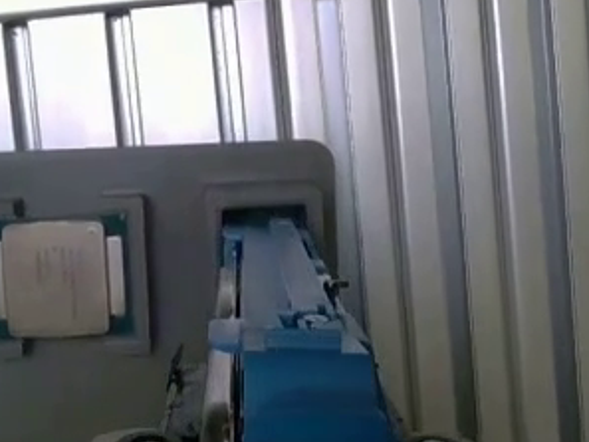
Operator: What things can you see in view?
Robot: A processor chip, a grey tray, a blue gripper, ridged metal panels
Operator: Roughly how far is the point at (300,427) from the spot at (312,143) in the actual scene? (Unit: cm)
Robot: Approximately 19.1 cm.
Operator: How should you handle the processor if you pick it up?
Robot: Grip it gently by its edges and avoid touching the contacts underneath.
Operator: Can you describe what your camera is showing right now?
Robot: A blue gripper reaches over a recess in a dark grey tray that also holds a silver-topped processor, with ridged metal panels behind and to the right.
